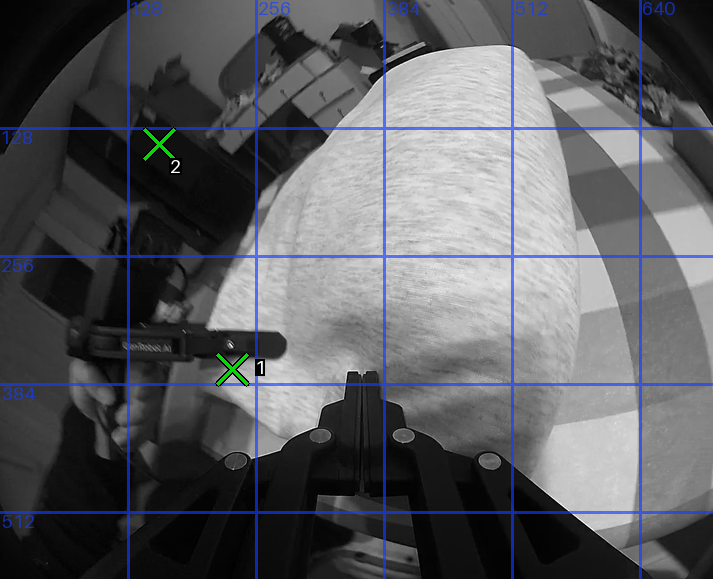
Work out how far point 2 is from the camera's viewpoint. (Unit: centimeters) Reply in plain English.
127.8 centimetres.
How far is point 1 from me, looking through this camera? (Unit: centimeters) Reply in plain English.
17.1 centimetres.
